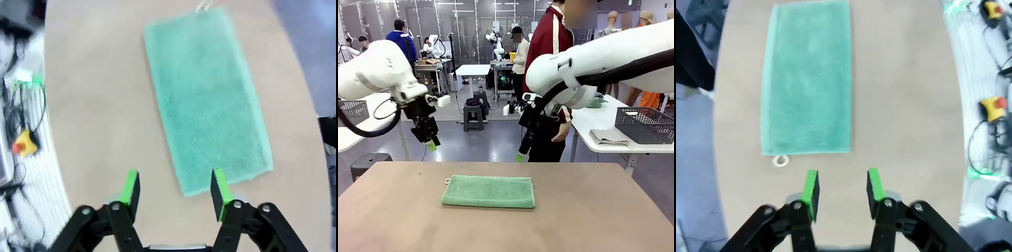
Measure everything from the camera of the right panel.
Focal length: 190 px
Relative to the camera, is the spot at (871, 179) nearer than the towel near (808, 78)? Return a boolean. True
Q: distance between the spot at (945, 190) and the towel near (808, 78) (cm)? Roughly 41.3 centimetres.
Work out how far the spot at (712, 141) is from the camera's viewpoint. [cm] Roughly 117.2 centimetres.
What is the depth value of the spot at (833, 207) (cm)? About 38.1 centimetres.
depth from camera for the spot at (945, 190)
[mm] I'd say 407 millimetres.
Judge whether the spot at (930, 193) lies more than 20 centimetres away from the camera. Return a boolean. True
